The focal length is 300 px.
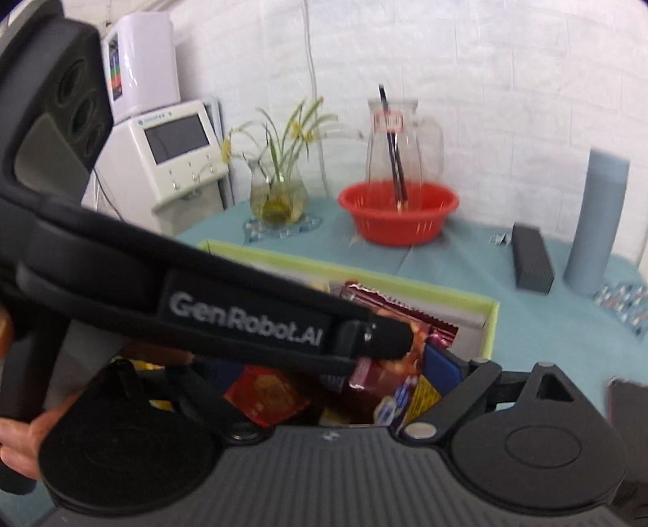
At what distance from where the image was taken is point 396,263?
396 mm

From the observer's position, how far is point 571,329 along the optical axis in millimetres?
250

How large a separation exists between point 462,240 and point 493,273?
3.78 inches

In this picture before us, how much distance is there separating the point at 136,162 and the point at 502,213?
76.7 cm

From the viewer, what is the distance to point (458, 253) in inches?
15.97

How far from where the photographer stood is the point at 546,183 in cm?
39.8

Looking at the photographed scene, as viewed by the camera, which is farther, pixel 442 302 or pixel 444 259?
pixel 444 259

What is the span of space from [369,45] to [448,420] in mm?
574

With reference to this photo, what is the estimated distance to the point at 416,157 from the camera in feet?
1.390

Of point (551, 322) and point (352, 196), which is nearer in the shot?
point (551, 322)

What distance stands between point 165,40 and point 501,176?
2.693ft

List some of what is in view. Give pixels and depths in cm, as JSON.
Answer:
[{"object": "box", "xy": [492, 320], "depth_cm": 16.3}]

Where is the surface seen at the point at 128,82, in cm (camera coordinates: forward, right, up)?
(47.6, -47.9, 44.5)

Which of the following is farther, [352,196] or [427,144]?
[352,196]

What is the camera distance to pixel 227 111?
0.646 meters

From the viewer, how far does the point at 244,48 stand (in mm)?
531

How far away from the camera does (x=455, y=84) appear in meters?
0.397

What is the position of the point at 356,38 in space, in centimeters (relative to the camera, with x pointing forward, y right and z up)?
(42.6, 4.4, 42.7)
